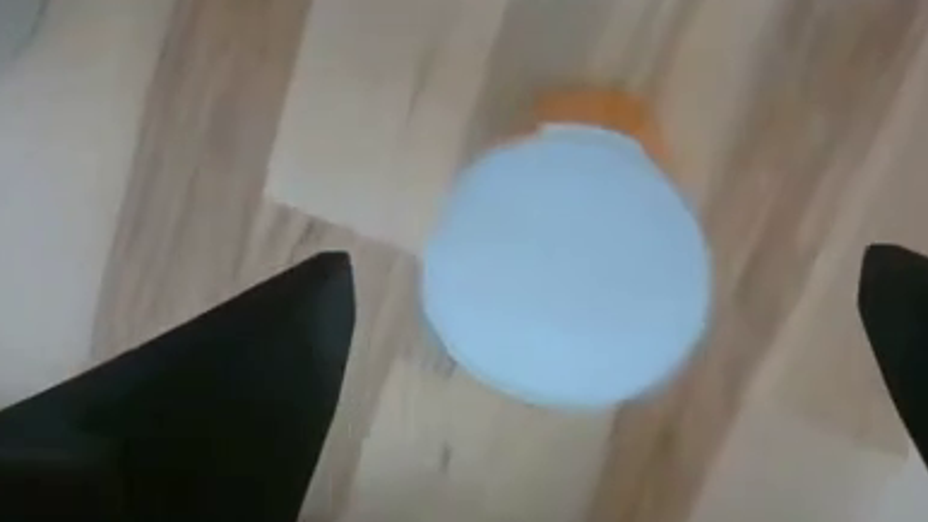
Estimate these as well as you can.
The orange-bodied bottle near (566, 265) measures 4.2 cm across.
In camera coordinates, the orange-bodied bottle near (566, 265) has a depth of 11.3 cm.
